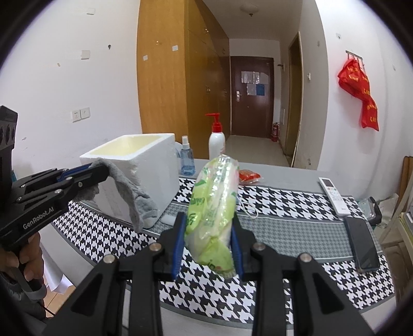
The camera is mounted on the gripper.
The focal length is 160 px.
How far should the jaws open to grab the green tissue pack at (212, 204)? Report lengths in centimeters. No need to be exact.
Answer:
about 3 cm
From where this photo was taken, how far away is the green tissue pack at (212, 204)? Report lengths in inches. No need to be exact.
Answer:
about 4 in
